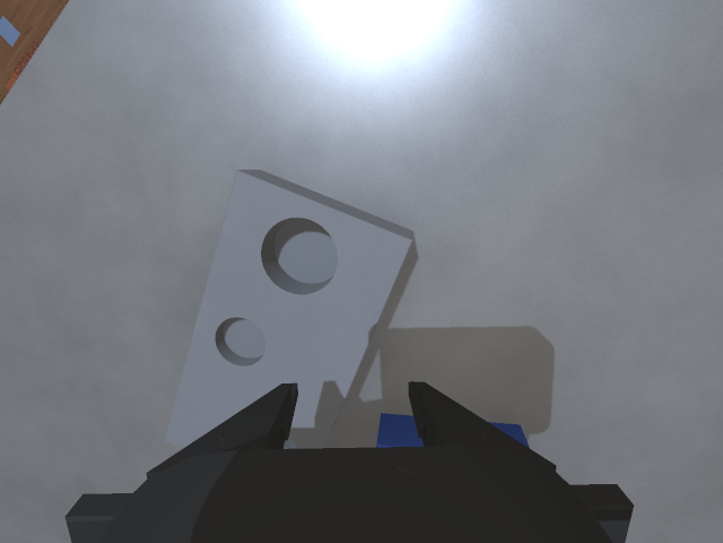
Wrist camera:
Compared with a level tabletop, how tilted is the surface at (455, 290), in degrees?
0°.
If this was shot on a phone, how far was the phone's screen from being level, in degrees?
17°.
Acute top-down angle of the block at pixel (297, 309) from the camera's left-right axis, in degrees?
69°.
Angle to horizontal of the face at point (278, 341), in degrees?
0°.
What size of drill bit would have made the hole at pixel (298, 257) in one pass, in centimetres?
3 centimetres.
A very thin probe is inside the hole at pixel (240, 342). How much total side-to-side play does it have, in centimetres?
2 centimetres.
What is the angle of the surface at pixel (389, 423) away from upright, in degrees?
0°.
